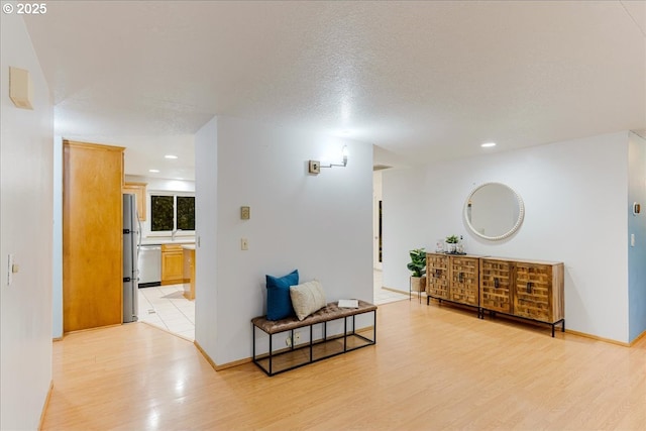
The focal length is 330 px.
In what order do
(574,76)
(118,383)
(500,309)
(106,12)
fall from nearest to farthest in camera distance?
(106,12) < (574,76) < (118,383) < (500,309)

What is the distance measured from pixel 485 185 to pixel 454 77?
3.09m

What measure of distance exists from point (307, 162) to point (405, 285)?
354cm

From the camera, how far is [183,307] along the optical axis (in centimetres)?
516

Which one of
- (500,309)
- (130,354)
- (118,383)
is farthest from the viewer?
(500,309)

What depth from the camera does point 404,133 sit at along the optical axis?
367 centimetres

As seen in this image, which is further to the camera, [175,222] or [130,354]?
[175,222]

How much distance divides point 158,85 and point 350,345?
2.98 m

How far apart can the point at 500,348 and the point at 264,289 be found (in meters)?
2.52

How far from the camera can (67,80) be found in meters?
2.25

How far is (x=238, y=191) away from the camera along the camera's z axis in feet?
10.3

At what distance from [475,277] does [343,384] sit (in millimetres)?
2732

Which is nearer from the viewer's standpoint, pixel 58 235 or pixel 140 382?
pixel 140 382

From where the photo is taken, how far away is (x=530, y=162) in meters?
4.39

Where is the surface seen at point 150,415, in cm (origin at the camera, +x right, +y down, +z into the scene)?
(-120, 139, 232)

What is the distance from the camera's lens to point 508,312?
13.9 feet

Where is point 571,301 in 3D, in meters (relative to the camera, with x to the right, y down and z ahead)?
(2.98, 1.03, 4.00)

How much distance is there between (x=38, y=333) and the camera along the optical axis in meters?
2.10

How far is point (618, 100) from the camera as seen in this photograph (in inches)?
105

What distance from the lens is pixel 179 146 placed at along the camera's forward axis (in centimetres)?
434

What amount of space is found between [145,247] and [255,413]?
5184mm

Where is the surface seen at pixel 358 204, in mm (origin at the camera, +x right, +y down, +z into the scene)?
(428, -133, 3990)

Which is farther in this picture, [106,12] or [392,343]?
[392,343]
